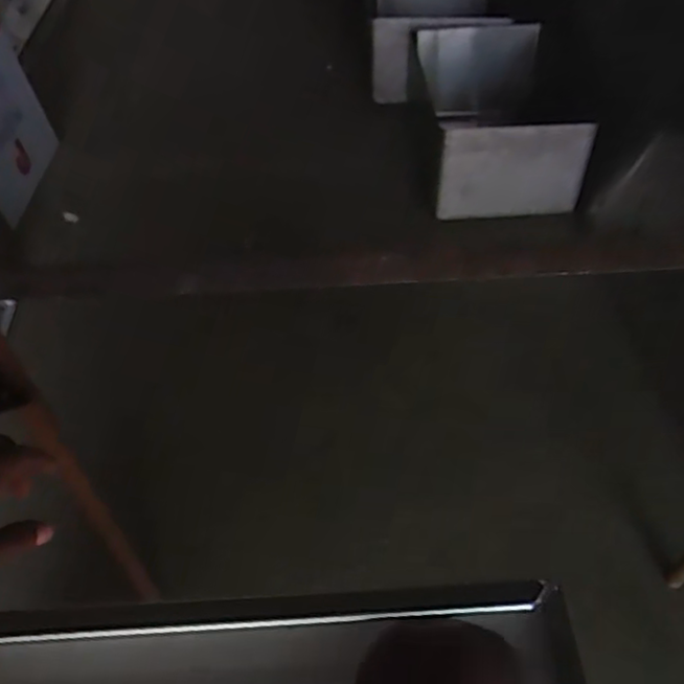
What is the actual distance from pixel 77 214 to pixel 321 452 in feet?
3.23

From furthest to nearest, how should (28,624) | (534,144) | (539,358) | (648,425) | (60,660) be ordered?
(534,144) > (539,358) > (648,425) > (60,660) > (28,624)

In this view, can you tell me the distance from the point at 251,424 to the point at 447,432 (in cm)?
47.4

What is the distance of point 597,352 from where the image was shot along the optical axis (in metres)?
1.42

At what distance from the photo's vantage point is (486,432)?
1.52m

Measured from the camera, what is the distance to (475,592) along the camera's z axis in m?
0.38

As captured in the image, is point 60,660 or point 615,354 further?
point 615,354

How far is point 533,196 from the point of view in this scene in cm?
177.7

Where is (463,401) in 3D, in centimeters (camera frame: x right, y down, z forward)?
(26.7, 13.0, 154.8)

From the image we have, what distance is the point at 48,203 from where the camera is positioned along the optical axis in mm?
1983

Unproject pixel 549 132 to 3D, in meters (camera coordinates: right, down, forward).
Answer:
(0.481, -0.486, 1.633)

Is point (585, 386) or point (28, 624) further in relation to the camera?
point (585, 386)

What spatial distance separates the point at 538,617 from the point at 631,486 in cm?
107.1

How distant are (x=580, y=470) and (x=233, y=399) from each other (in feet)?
2.65

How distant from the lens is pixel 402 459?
1.57 metres

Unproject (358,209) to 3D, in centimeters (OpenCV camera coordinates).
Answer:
(4.7, -38.4, 204.7)

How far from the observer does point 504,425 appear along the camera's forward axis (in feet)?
4.95

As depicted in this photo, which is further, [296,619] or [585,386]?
[585,386]

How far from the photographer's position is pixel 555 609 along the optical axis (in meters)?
0.38

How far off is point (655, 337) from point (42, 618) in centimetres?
124.8

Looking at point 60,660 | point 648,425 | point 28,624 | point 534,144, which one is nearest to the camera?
point 28,624

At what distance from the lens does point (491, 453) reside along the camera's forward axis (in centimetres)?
151.2

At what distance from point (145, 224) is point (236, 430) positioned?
0.70 metres
